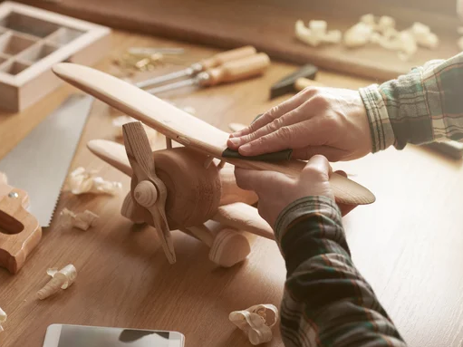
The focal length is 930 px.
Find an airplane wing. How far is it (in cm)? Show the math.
Location: (188, 126)
Edge pixels: (53, 69), (371, 202)
Size in the image = √((371 - 53)² + (202 - 69)²) = 345 px
True size ≈ 39.9 cm
Depth = focal length · true size / size in the image = 930 · 39.9 / 345 = 107.6 cm
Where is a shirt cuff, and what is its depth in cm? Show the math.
Location: (310, 230)
Edge pixels: (279, 247), (341, 214)
Size in the image = √((341 - 279)² + (247 - 214)²) = 70 px
True size ≈ 7.0 cm
Depth = focal length · true size / size in the image = 930 · 7.0 / 70 = 93.0 cm
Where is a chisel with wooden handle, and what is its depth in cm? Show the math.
Location: (222, 73)
Edge pixels: (148, 91), (269, 61)
Size in the image = √((269 - 148)² + (91 - 61)²) = 125 px
True size ≈ 18.8 cm
Depth = focal length · true size / size in the image = 930 · 18.8 / 125 = 139.9 cm
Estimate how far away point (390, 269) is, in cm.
110.0
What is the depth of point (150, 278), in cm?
106.8
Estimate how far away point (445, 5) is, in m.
1.529
